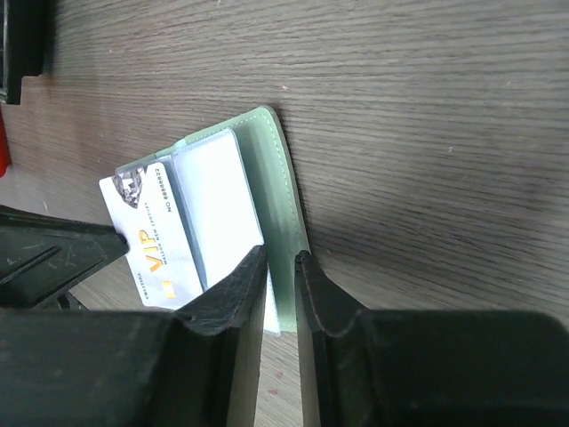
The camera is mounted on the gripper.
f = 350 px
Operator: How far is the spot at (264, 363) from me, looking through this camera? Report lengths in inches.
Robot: The spot at (264, 363) sits about 7.7 in away.
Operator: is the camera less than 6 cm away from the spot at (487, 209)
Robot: no
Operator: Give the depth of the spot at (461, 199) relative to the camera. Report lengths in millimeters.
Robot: Depth: 109 mm.
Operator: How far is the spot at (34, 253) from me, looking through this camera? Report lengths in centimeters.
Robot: It's roughly 19.6 cm from the lens.
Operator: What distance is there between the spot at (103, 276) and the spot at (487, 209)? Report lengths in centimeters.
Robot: That's roughly 31.9 cm.
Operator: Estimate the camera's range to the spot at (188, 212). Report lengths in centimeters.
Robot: I'd say 18.5 cm.
